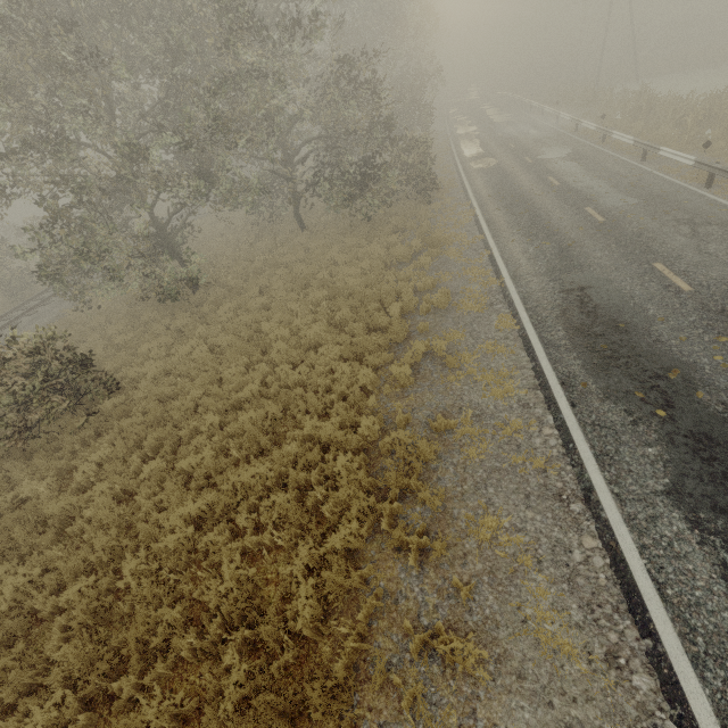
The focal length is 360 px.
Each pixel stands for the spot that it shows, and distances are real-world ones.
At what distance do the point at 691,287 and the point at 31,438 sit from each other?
1701 cm

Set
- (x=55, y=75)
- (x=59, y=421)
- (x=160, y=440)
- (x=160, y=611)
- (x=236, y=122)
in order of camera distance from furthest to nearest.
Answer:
(x=236, y=122) > (x=55, y=75) > (x=59, y=421) > (x=160, y=440) > (x=160, y=611)

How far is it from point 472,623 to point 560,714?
114 cm

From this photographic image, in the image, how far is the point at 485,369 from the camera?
8305 mm

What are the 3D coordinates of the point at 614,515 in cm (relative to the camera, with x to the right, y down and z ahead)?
(358, 217, 519)

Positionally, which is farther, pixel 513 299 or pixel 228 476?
pixel 513 299

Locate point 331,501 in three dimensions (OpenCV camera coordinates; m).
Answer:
(-0.56, 2.39, 6.34)

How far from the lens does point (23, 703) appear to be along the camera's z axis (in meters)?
5.04

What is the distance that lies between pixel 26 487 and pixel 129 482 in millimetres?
2415

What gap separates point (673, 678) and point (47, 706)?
768 cm

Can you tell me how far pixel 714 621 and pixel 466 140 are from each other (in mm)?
34257

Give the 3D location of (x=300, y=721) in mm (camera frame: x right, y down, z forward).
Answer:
(-778, 4411, 4488)

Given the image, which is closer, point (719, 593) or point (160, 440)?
point (719, 593)

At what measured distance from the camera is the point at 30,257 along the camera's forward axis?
11.3 meters

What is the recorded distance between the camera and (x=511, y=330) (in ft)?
30.4

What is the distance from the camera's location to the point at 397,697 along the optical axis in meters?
4.32

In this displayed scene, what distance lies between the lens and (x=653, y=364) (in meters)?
7.08

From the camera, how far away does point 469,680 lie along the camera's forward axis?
14.1 ft

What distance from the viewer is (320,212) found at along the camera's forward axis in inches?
856

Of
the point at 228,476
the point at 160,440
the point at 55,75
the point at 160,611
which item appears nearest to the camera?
the point at 160,611

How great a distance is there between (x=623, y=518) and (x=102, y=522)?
8.90m

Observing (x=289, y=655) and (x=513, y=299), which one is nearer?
(x=289, y=655)

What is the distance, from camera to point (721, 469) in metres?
5.28
